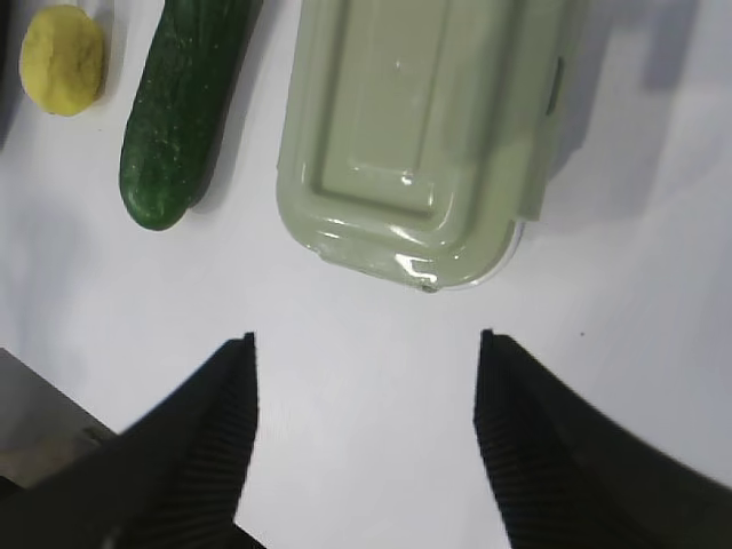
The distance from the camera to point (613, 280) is 8.5 in.
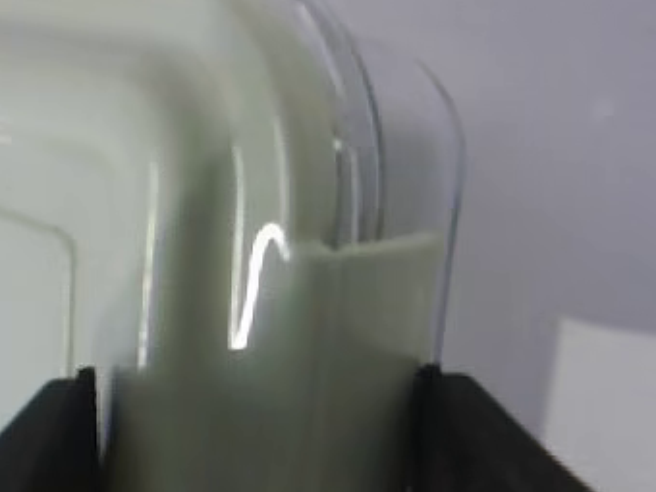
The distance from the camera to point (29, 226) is 4.7 in.
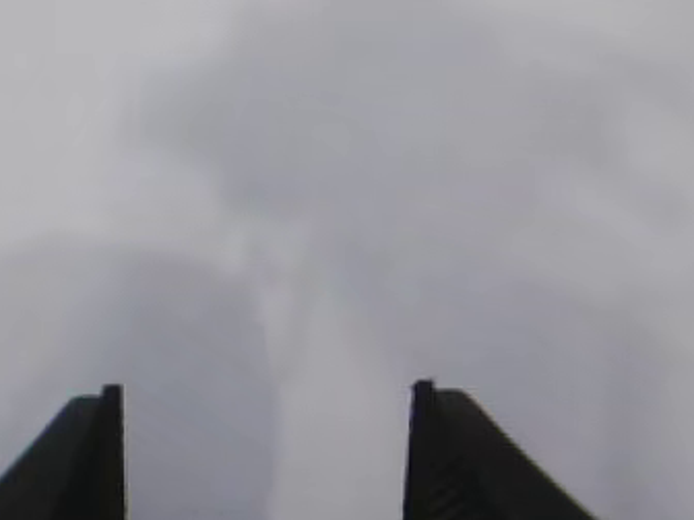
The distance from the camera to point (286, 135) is 13.6 in.
